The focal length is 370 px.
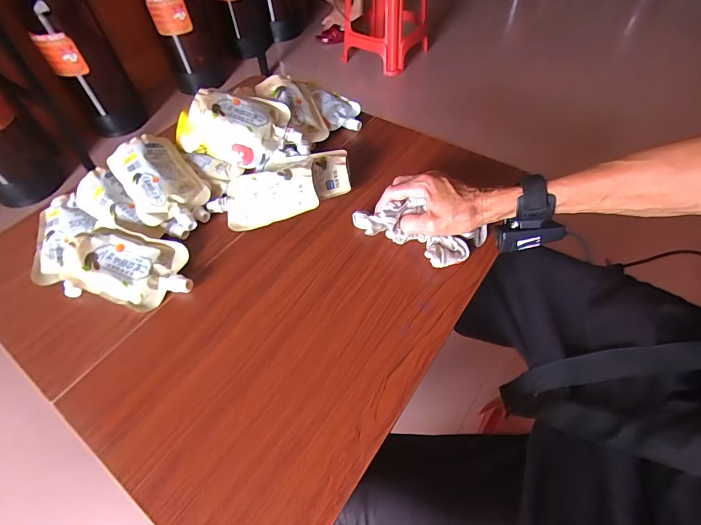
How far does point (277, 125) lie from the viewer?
54.3cm

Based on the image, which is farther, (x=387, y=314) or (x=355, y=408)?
(x=387, y=314)

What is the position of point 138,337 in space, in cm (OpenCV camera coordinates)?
(-23.1, 8.2, 40.5)

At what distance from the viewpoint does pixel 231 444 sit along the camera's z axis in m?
0.338

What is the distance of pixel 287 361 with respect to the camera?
1.251ft

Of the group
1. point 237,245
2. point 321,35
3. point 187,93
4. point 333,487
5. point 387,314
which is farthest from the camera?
point 321,35

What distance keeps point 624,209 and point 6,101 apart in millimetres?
1725

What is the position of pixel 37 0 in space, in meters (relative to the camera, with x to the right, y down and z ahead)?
(-1.052, -0.880, 1.248)

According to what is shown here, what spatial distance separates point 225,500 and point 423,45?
214.7 cm

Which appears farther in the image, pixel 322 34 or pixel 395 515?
pixel 322 34

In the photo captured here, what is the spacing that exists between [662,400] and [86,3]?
196.7cm

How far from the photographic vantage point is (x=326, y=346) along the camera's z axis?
0.387 metres

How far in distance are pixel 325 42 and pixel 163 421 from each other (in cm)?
228.1

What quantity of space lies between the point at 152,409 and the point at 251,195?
280 millimetres

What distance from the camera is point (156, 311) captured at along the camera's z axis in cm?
42.4

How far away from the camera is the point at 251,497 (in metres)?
0.311

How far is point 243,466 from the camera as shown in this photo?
0.326 meters

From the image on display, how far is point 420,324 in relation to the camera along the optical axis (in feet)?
1.311

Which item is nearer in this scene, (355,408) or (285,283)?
(355,408)

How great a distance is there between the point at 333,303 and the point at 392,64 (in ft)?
5.755

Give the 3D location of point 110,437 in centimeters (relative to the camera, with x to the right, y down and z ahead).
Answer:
(-22.2, 16.2, 34.4)

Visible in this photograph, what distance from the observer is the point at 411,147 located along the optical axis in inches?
22.69

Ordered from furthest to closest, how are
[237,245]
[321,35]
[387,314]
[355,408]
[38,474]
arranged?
[321,35] → [38,474] → [237,245] → [387,314] → [355,408]
